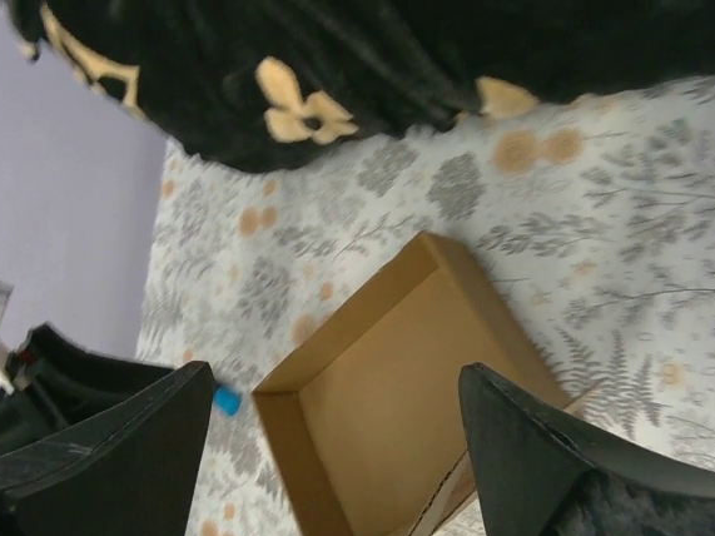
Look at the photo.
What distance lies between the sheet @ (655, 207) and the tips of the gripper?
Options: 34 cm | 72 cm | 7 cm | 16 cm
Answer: 34 cm
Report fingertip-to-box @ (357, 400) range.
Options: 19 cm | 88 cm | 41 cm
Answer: 41 cm
